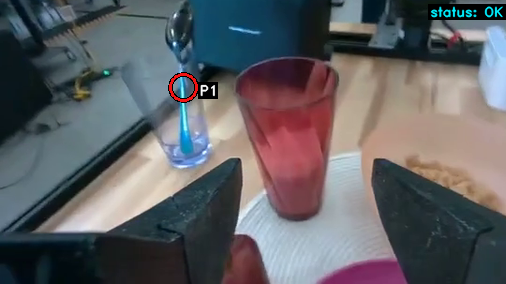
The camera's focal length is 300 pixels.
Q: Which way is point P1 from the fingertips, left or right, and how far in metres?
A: left 0.124
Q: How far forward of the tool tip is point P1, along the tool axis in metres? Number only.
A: 0.248
